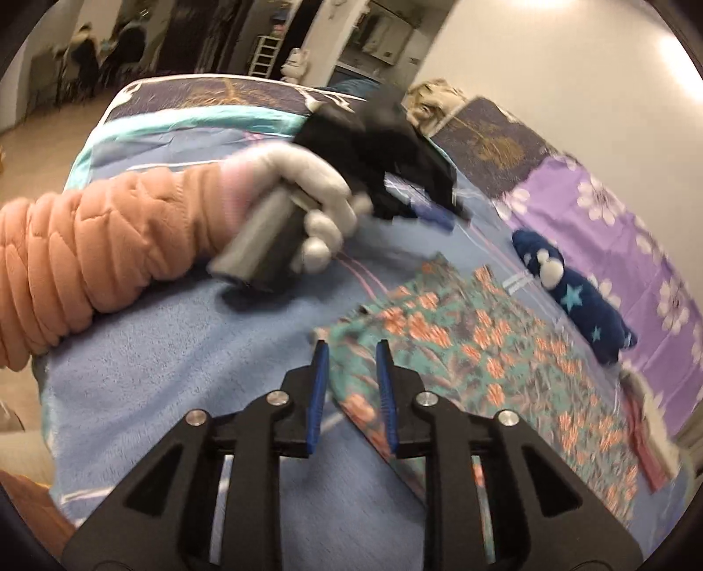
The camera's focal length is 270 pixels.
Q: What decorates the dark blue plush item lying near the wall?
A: It has light blue stars on it.
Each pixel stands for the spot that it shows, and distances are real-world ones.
Q: So how far is point (516, 136) from point (414, 314)?
A: 1261 mm
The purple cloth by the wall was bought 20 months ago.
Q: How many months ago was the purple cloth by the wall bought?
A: 20 months ago
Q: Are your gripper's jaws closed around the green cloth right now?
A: No, they're open.
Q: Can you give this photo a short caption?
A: A gloved hand holds a gripper device over a bed spread with patterned fabrics.
Q: Checking: how far is point (284, 494) from the blue blanket seen at (167, 360)?
A: 86 mm
